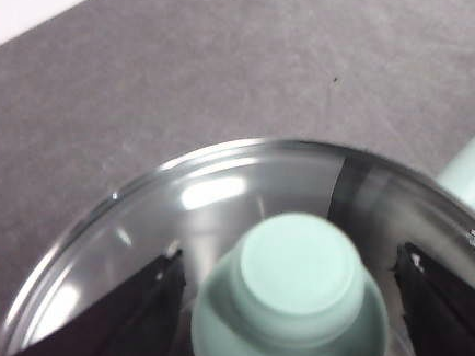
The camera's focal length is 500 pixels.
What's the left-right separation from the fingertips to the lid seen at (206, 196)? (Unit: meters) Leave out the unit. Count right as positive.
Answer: -0.032
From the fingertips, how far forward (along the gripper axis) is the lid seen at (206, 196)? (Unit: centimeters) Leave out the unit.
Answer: 5.8
